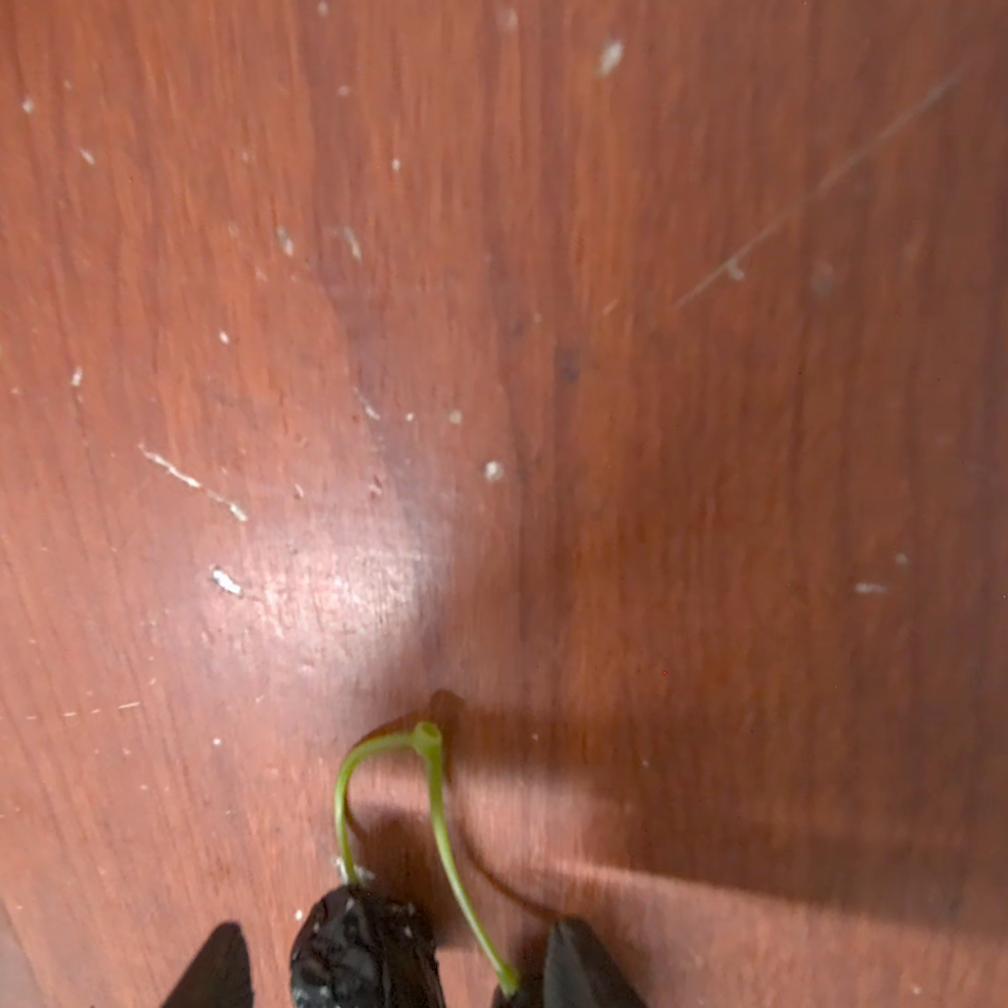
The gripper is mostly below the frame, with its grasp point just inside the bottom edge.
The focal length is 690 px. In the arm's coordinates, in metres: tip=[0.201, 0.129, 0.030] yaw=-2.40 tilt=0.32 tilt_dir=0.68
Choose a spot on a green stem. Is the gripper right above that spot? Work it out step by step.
Green stem: pixel (422, 739)
Where the gripper would land: (438, 831)
Offset right in the picture ≈ -0.003 m
Offset up in the picture ≈ 0.018 m
Picture right, in the arm's axes = (cos(yaw), sin(yaw)) = (cos(-2.40), sin(-2.40)) = (-0.737, -0.675)
Picture up, in the arm's axes = (-sin(yaw), cos(yaw)) = (0.675, -0.737)
Move = offset right × picture right + offset up × picture up = -0.003 × (-0.737, -0.675) + 0.018 × (0.675, -0.737) = (0.014, -0.011) m
New position = tip + move = (0.201, 0.129) + (0.014, -0.011) = (0.215, 0.118) m
Distance to move = √(0.014² + (-0.011)²) = 0.018 m
Lined up (within 0.02 m)? 0.018 < 0.02, so yes
